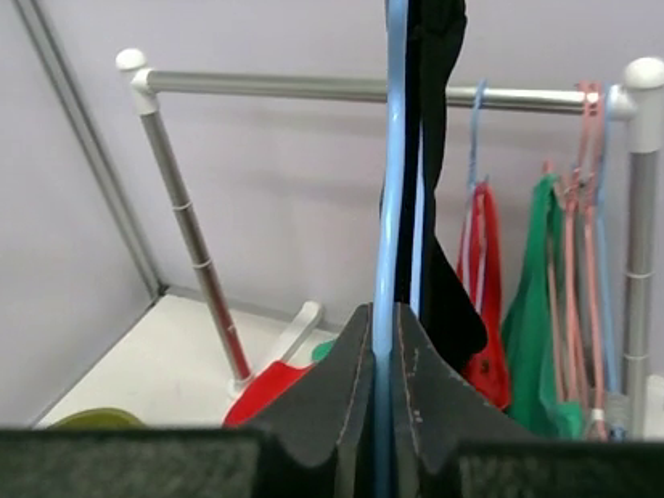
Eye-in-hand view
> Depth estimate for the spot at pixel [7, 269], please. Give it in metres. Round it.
0.96 m
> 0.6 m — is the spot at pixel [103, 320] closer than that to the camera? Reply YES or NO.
NO
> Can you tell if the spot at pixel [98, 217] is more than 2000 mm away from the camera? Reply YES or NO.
NO
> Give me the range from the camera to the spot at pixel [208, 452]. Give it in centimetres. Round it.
3 cm
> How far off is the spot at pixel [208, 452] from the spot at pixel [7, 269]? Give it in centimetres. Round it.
104 cm
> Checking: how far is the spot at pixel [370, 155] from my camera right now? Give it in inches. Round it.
32 in
